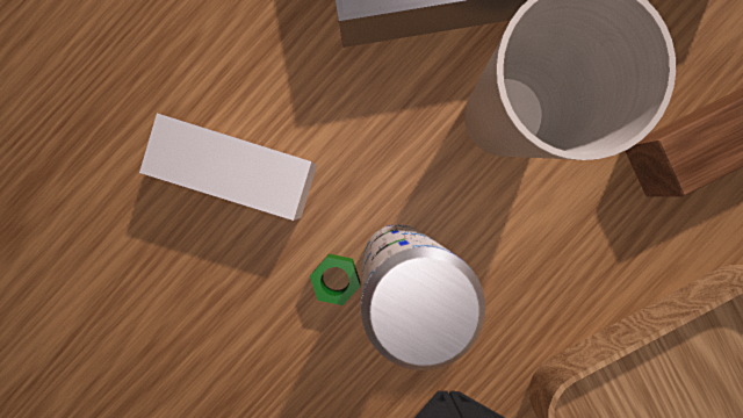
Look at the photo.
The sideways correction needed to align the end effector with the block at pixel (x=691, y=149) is 18.1 centimeters to the right.
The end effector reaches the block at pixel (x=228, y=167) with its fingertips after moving 12.9 centimeters to the left, 10.3 centimeters up and 10.3 centimeters forward.
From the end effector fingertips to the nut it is 14.1 centimeters.
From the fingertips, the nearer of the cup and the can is the can.
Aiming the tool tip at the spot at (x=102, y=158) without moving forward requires 23.4 centimeters to the left and 11.3 centimeters up.
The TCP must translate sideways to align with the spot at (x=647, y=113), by 10.4 centimeters to the right.
